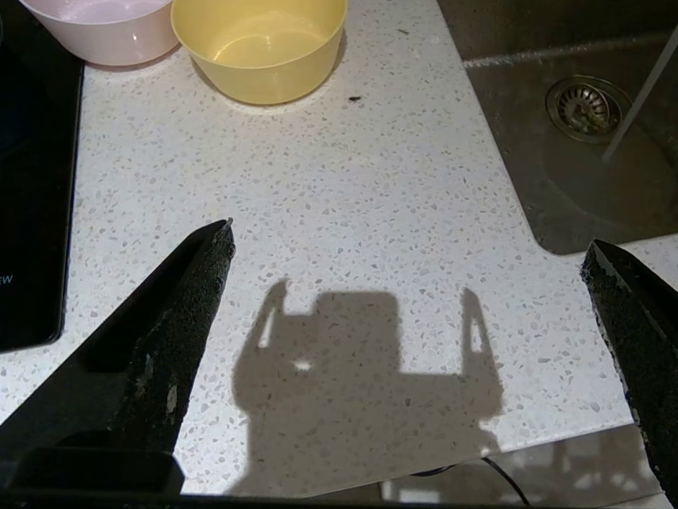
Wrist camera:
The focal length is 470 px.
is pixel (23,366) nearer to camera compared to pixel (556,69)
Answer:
yep
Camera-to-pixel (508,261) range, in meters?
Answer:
0.285 m
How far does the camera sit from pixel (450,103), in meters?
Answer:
0.344 m
